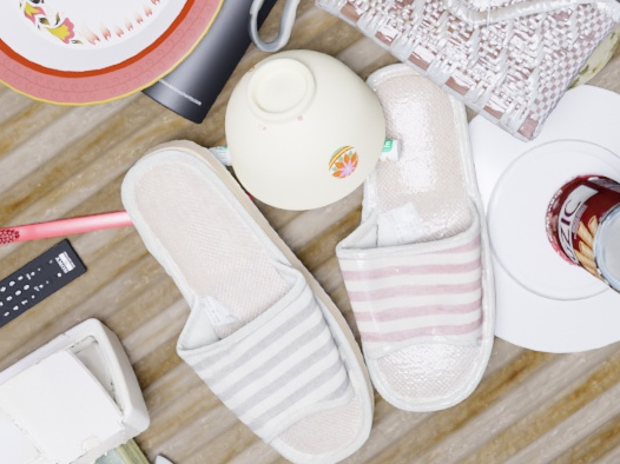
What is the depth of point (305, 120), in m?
0.726
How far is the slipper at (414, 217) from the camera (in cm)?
80.1
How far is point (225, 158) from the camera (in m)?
0.792
